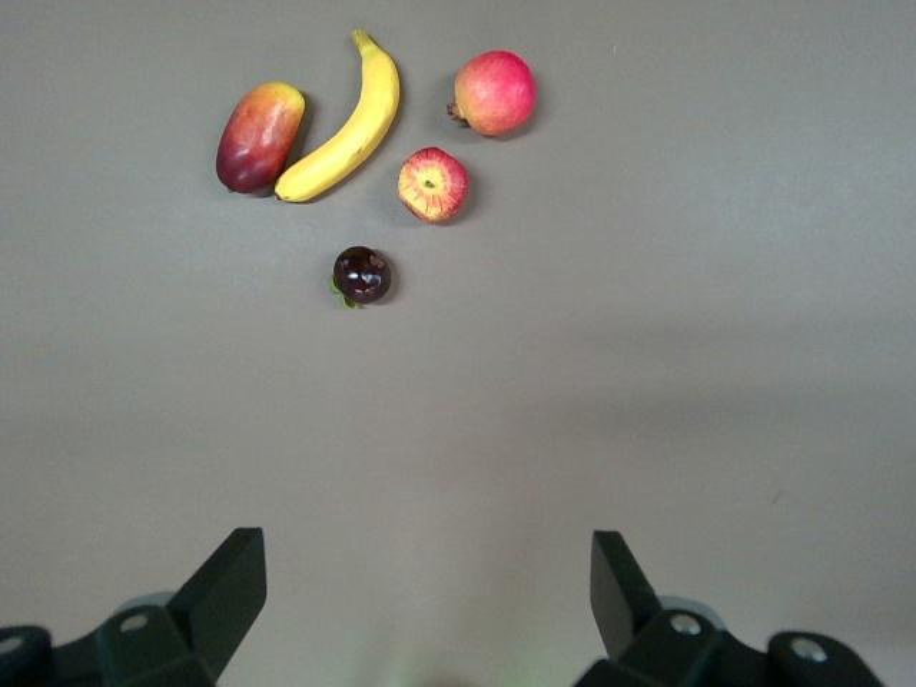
(1) Is it wrong to say the banana at pixel <345, 150> isn't to the left of the pinkish-red round fruit at pixel <494, 86>?
Solution: yes
(2) In top-left-origin pixel coordinates, would checking whether the y of the small dark fruit at pixel <361, 278> is below the y of the banana at pixel <345, 150> numerically return true?
Solution: no
(3) Seen from the camera, in which direction would pushing the banana at pixel <345, 150> sideways first bring it nearer to the pinkish-red round fruit at pixel <494, 86>: right or left?
Solution: right
